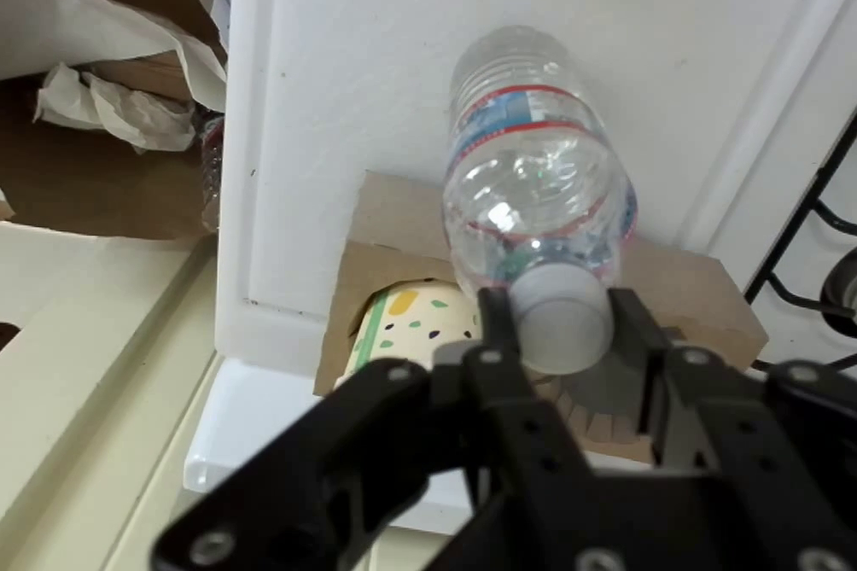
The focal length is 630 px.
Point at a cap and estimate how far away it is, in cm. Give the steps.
Location: (562, 313)
Edge pixels: (551, 263), (575, 372)
Size in pixels = √((575 - 551)² + (372 - 263)²) = 112 px
Actual size ≈ 2.9 cm
Depth = focal length · actual size / size in pixels = 630 · 2.9 / 112 = 16.3 cm
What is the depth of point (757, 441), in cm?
9.4
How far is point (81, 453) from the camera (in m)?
0.457
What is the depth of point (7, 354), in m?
0.497
